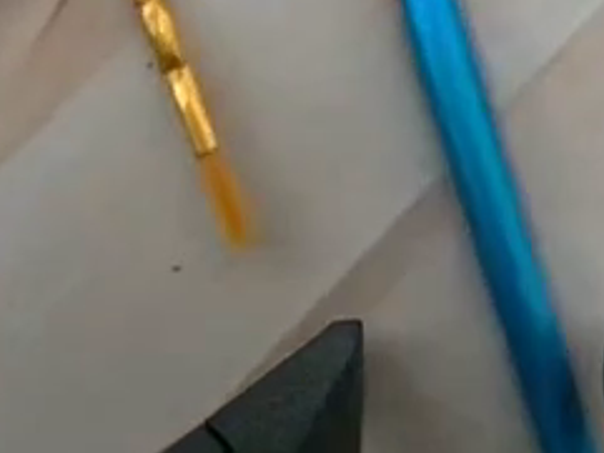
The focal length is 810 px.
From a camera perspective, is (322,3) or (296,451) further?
(322,3)

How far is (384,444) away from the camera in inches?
4.16

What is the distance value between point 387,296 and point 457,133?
2.3 cm

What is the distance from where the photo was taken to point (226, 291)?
0.11 m

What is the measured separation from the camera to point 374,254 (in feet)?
0.35

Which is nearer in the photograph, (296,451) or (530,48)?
(296,451)

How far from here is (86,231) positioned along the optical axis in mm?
108

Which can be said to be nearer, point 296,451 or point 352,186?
point 296,451

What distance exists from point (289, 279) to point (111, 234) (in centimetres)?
2.3

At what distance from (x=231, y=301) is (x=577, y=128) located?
51mm

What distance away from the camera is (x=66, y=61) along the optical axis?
10.9 cm

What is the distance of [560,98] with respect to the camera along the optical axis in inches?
4.16

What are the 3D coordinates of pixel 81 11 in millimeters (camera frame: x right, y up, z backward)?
(-28, 28, -109)

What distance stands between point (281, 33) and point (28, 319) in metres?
0.05

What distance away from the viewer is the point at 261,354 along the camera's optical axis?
4.20 inches

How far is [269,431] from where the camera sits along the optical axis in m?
0.07

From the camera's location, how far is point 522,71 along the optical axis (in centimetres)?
10.6

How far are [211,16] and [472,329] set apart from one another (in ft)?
0.17

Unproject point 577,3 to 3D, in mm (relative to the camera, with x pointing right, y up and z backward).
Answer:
(38, 30, -106)

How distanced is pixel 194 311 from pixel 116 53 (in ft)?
0.11

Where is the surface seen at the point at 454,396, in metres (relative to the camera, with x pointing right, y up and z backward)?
(0.020, -0.022, -0.105)
